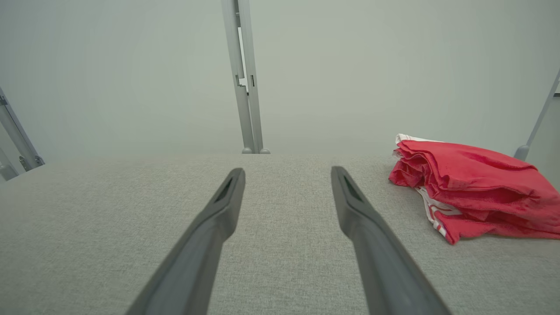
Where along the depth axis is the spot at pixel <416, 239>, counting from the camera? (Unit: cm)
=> 25 centimeters
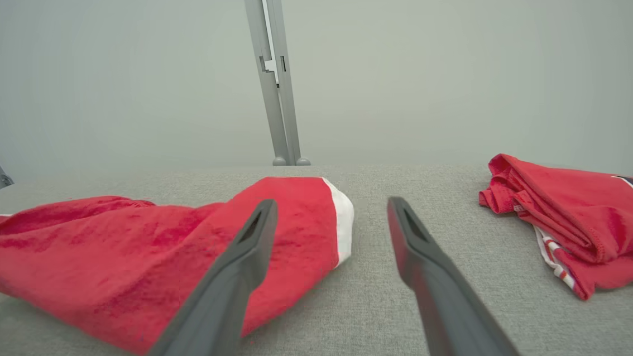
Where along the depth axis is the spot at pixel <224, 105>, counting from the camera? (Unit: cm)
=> 74 centimeters
